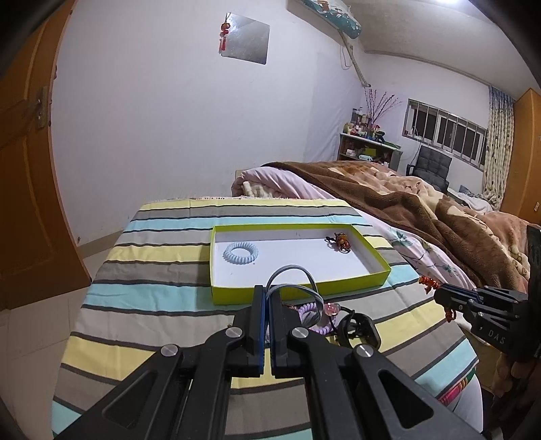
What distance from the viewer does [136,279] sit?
0.872 feet

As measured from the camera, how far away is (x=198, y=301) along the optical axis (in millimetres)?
256

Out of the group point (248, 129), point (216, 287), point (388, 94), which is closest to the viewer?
point (216, 287)

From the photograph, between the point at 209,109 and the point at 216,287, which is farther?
the point at 209,109

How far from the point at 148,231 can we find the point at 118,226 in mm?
1042

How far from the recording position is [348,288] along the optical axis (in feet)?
0.954

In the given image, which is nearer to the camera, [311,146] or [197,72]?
[197,72]

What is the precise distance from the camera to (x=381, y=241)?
1.421 ft

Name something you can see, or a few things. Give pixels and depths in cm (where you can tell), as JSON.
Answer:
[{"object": "grey looped cord", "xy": [293, 278]}, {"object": "pale blue spiral hair tie", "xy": [241, 253]}, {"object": "brown blanket", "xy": [423, 203], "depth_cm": 67.0}]

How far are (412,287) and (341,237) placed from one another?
17.2cm

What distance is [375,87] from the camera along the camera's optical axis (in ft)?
6.530

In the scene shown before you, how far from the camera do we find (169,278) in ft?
0.922

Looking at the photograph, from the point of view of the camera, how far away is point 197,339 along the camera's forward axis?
0.686 feet

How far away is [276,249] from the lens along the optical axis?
37.2cm

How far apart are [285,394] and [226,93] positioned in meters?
1.540

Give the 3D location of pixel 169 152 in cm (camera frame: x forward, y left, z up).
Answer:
(113.4, 62.3, 53.3)

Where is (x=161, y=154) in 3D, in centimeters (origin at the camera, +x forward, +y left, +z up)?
(110.4, 66.7, 50.9)

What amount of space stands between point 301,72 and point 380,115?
4.525ft
